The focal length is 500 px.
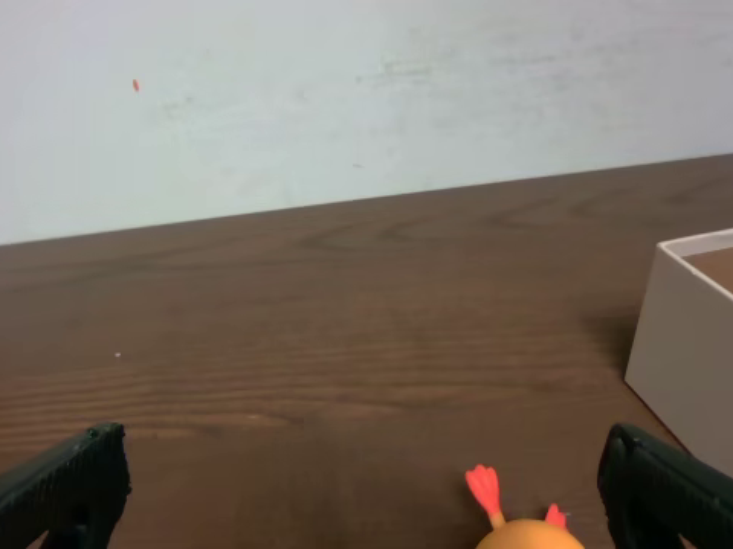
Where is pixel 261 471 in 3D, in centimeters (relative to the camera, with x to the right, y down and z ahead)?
(-6.2, 11.7, 29.1)

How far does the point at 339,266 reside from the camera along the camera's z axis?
19.01 inches

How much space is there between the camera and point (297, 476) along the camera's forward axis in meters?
0.29

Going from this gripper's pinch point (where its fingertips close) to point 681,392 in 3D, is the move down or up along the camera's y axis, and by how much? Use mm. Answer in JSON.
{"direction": "down", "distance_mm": 29}

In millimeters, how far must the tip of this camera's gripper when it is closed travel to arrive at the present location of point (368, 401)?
240

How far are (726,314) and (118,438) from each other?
24.2 cm

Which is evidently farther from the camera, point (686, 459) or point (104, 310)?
point (104, 310)

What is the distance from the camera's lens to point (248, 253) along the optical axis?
1.719 ft

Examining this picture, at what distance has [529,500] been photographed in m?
0.26

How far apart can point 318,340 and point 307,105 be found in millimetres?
279

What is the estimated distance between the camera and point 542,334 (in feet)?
1.21

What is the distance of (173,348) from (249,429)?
0.12 m

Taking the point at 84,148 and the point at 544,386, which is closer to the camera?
the point at 544,386

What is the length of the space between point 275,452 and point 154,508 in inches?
2.88

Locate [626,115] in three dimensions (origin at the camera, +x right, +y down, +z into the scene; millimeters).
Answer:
(297, -182, 569)

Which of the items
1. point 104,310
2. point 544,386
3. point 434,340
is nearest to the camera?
point 544,386

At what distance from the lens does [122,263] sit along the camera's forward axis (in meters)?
0.54

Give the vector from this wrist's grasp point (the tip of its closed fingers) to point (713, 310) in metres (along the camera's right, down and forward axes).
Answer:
(0.160, -0.018, 0.131)

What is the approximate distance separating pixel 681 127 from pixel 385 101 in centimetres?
35.0

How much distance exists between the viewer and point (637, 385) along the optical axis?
0.30 m

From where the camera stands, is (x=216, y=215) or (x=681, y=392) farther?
(x=216, y=215)

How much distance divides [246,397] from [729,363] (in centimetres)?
27.9

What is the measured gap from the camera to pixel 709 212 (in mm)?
496

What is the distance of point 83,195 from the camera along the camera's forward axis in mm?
581

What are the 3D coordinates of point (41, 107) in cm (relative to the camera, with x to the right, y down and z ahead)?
(-35.1, -18.1, 52.5)

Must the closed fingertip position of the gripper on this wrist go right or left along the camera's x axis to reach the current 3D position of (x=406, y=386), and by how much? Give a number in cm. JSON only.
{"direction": "right", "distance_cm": 3.0}

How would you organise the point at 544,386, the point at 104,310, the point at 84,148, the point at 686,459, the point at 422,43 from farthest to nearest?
the point at 84,148, the point at 422,43, the point at 104,310, the point at 544,386, the point at 686,459
